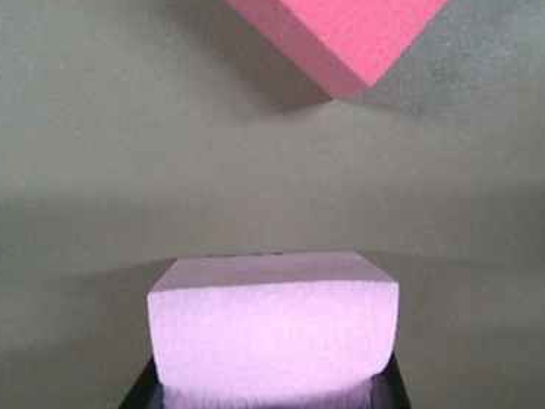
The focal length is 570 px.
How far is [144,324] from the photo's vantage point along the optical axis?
0.203 m

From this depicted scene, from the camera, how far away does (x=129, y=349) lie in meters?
0.203

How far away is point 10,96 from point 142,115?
0.043 m

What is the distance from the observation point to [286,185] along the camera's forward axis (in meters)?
0.200

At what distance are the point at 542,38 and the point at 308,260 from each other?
11.9cm

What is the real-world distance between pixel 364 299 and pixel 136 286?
0.094 m

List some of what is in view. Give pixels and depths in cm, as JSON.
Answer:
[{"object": "pale pink block", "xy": [274, 329], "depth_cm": 13.6}]

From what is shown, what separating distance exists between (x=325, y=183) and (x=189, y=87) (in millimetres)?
58

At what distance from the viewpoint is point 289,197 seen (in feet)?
0.657

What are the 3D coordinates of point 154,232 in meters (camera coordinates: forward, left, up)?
(0.199, 0.040, -0.009)

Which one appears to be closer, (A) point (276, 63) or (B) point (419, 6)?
(B) point (419, 6)

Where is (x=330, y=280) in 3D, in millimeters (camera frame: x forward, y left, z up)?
(137, -14, -18)

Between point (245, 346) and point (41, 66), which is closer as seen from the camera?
point (245, 346)

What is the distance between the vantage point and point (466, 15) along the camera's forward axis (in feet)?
0.645

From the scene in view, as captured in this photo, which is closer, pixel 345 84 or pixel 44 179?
pixel 345 84

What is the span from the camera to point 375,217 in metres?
0.203

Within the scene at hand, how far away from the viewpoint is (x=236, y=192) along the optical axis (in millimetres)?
199

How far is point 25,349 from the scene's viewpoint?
0.201m
